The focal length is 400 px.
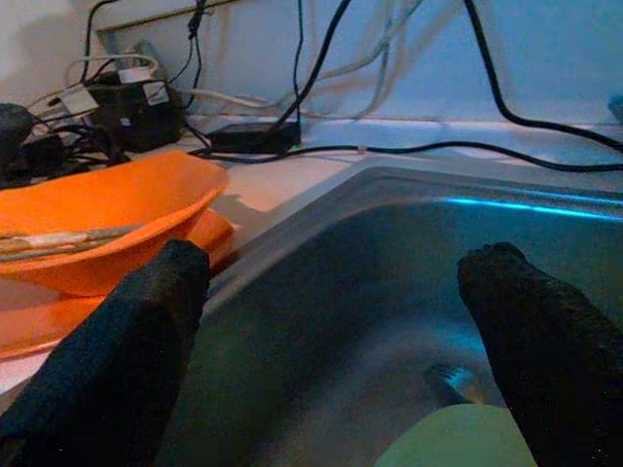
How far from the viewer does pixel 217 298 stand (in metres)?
0.270

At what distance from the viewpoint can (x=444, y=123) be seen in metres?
0.430

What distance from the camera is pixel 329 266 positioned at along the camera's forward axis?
34.9cm

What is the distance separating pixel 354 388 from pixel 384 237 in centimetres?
15.1

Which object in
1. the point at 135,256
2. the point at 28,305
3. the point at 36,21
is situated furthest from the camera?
the point at 36,21

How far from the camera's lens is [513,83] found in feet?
1.183

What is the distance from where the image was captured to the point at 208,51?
23.72 inches

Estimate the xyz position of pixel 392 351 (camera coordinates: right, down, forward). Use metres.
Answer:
(0.085, 0.125, 0.406)

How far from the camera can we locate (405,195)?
377mm

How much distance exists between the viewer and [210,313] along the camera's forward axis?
0.860 ft

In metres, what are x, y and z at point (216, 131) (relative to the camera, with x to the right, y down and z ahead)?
(-0.143, -0.151, 0.588)

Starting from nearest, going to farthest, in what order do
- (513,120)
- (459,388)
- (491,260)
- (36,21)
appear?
(491,260) < (513,120) < (459,388) < (36,21)

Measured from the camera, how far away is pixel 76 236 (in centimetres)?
27.1

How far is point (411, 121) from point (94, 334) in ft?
1.462

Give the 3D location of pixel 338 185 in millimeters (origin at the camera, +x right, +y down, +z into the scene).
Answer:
(28, -48, 409)

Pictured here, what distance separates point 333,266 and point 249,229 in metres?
0.082

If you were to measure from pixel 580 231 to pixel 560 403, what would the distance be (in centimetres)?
29.5

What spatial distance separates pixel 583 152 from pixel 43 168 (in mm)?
625

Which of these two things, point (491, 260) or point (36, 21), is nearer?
point (491, 260)

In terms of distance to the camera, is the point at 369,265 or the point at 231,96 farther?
the point at 231,96

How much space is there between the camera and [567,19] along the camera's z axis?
1.036ft

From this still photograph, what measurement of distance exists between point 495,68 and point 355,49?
155mm

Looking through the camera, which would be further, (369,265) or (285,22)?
(285,22)
